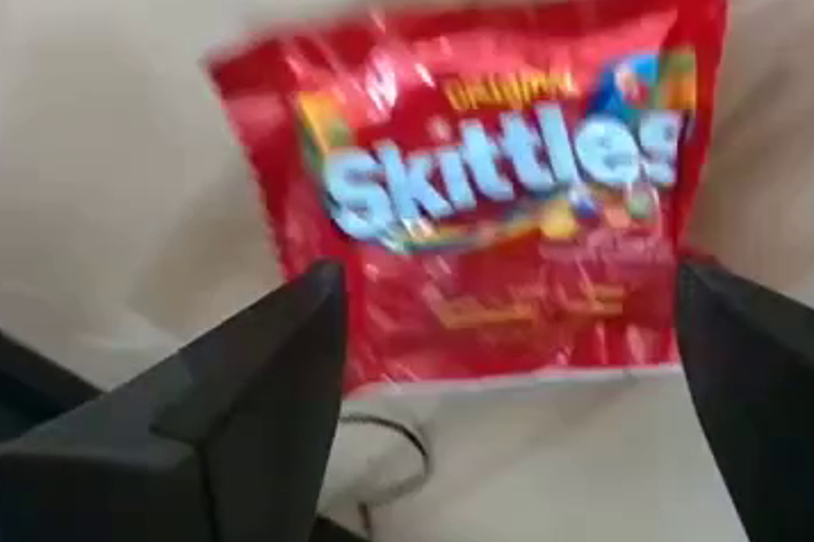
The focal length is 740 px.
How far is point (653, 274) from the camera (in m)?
0.118
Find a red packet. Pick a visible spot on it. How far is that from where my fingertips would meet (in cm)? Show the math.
Where the fingertips would meet: at (514, 291), depth ≈ 11.0 cm
Red packet: at (473, 135), depth ≈ 10.9 cm
Forward = object depth - fingertip depth = 10.9 - 11.0 = -0.1 cm
Right of the fingertips ≈ -0.6 cm
Down from the fingertips ≈ -2.3 cm
Total distance = √(forward² + right² + down²) = √((-0.1)² + (-0.6)² + (-2.3)²) = 2.4 cm
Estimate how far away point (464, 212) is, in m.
0.115
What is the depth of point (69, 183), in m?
0.139
